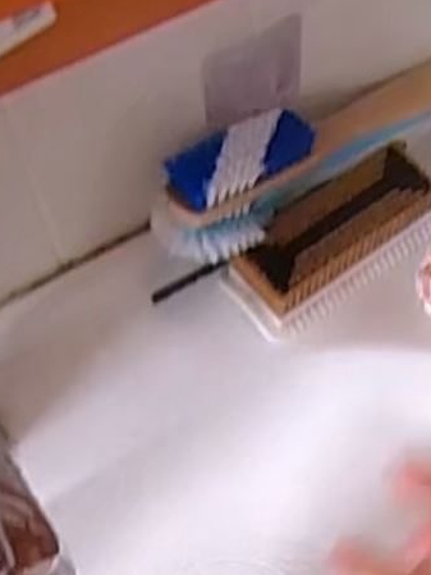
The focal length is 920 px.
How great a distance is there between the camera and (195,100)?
560 mm

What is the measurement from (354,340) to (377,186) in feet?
0.332

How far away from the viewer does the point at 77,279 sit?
59.9 cm

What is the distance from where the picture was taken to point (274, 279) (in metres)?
0.577

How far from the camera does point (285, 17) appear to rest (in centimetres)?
54.9

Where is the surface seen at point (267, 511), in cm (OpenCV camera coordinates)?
(3.7, 15.8, 63.9)

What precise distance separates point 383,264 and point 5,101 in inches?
10.22

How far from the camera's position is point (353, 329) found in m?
0.615

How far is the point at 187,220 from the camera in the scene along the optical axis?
21.91 inches

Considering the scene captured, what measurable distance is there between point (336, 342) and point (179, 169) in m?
0.159

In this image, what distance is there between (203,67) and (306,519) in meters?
0.307

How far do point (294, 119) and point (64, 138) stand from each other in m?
0.144

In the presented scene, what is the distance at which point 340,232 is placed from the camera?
0.596 m

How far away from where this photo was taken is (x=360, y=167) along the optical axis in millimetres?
619

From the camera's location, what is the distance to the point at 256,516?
2.099 feet

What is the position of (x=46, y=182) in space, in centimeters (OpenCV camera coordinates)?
(-9.4, -5.7, 54.4)

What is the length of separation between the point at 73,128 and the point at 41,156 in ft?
0.078

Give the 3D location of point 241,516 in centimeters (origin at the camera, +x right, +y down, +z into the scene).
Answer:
(1.8, 16.2, 64.0)
